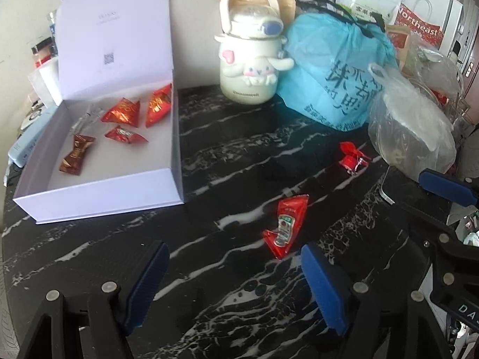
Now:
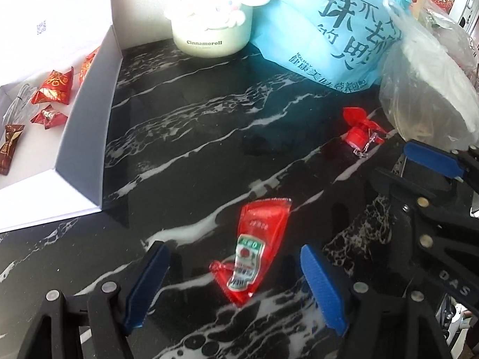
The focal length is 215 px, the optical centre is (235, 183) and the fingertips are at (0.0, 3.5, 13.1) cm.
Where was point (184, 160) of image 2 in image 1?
[240, 174]
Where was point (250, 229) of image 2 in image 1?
[285, 212]
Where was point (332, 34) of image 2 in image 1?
[333, 92]
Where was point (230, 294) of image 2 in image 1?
[274, 250]
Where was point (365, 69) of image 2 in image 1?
[357, 113]
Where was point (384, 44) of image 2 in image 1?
[370, 94]
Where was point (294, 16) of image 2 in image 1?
[309, 79]
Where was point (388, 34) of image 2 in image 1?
[371, 89]
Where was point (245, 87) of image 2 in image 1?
[274, 128]
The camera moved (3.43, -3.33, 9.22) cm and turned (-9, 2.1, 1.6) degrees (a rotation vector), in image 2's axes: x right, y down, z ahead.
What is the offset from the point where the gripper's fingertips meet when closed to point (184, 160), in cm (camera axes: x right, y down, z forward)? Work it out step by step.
Same point in image 1: (240, 174)
Lens distortion: small
With the camera's turn undone = (240, 174) rotated by (9, -2.1, -1.6) degrees = (231, 140)
Parallax in x = 231 - 184 = 47 px
Pixels from centre = 231 - 235 = -4 px
Depth = (focal length * move right - pixels from centre * move ahead) / parallax = (215 * 3.43 - (-4) * 9.22) / 47 = (737.45 - (-36.88)) / 47 = 774.33 / 47 = 16.5 cm
Right of the camera = (x - centre x) * depth / focal length = (184 - 235) * 16.5 / 215 = -3.9 cm
Down from the camera = (y - centre y) * depth / focal length = (160 - 183) * 16.5 / 215 = -1.8 cm
Offset = (right, down, depth) - fingertips = (-3.9, -1.8, 16.5) - (0.0, 3.5, 13.1) = (-3.9, -5.3, 3.4) cm
Between the fingers? no
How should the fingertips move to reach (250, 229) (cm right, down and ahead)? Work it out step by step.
Same point in image 1: (285, 212)
Lens distortion: small
With the camera's turn undone = (285, 212) rotated by (9, -2.1, -1.6) degrees = (277, 177)
Parallax in y = 177 - 229 = -52 px
Pixels from centre = 177 - 183 = -6 px
Depth = (focal length * move down - pixels from centre * move ahead) / parallax = (215 * (-3.33) - (-6) * 9.22) / (-52) = (-715.95 - (-55.32)) / (-52) = -660.63 / (-52) = 12.7 cm
Right of the camera = (x - centre x) * depth / focal length = (250 - 235) * 12.7 / 215 = 0.9 cm
Down from the camera = (y - centre y) * depth / focal length = (229 - 183) * 12.7 / 215 = 2.7 cm
Offset = (right, down, depth) - fingertips = (0.9, 2.7, 12.7) - (0.0, 3.5, 13.1) = (0.9, -0.8, -0.4) cm
Between the fingers? yes
